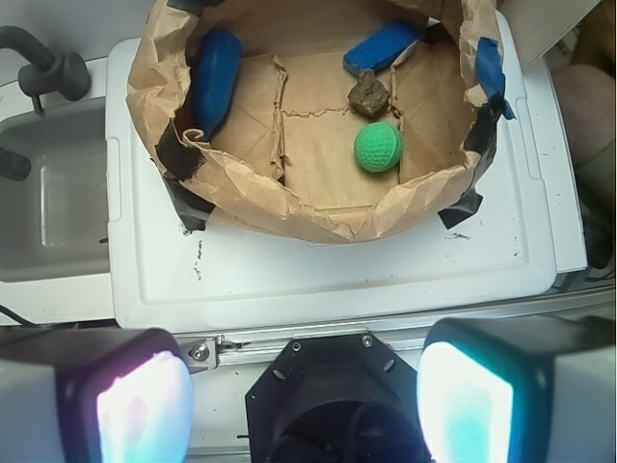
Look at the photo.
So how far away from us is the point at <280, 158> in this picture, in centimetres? 27.9
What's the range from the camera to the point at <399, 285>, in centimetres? 27.9
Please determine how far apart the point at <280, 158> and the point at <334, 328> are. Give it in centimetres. 15.6
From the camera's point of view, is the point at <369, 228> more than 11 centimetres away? Yes.
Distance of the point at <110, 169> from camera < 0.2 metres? No.
